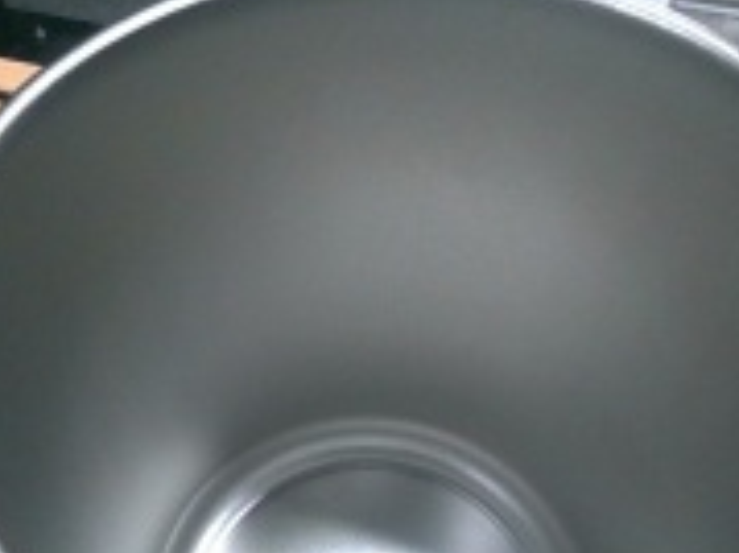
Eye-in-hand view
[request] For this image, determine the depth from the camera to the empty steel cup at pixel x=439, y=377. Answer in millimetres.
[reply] 122
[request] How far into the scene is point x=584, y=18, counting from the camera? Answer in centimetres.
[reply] 9.3
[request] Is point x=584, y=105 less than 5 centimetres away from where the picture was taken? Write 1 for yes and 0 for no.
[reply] 0
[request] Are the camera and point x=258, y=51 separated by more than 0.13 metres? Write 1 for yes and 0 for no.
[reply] 0
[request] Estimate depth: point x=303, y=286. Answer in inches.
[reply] 4.4
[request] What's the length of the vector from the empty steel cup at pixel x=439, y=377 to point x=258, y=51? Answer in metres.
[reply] 0.051
